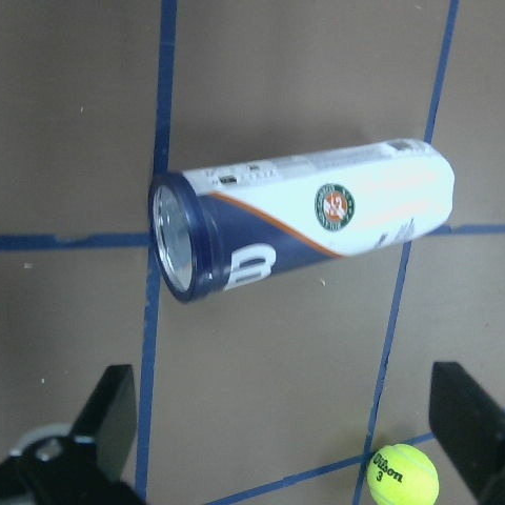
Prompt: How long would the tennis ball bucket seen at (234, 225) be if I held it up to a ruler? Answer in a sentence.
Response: The real-world length of the tennis ball bucket seen at (234, 225) comes to approximately 214 millimetres.

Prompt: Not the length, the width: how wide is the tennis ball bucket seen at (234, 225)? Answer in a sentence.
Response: From the image, the width of the tennis ball bucket seen at (234, 225) is estimated at 68 millimetres.

